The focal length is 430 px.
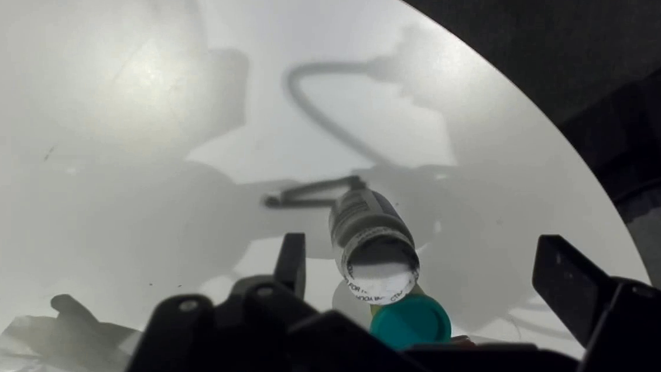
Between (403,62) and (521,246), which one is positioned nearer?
(403,62)

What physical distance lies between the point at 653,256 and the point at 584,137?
415 millimetres

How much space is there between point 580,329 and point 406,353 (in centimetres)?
7.0

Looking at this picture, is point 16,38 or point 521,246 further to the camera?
point 521,246

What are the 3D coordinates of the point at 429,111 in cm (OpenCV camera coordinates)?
(6.6, -5.0, 28.6)

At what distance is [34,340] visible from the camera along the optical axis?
0.265 metres

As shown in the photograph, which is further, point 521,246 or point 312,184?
point 521,246

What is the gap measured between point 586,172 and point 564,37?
3.040 ft

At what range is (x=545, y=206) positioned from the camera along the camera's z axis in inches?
12.22

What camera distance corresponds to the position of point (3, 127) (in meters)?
0.271

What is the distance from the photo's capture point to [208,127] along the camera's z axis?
279 mm

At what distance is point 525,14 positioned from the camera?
3.419ft

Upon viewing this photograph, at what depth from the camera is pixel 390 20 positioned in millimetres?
269

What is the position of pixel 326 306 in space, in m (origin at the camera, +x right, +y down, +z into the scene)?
(-0.003, 0.090, 0.318)

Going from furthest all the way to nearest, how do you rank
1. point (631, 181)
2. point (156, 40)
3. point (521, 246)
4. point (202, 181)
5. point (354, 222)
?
point (631, 181)
point (521, 246)
point (202, 181)
point (156, 40)
point (354, 222)

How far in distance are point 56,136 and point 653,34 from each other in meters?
1.312

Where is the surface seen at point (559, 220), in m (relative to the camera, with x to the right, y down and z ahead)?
(0.170, 0.026, 0.314)

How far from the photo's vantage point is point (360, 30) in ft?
0.884

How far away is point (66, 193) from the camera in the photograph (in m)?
0.284

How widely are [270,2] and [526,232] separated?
0.238 meters

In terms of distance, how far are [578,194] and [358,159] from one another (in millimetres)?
165

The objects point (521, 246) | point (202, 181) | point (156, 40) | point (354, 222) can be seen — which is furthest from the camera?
point (521, 246)

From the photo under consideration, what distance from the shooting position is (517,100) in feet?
0.945
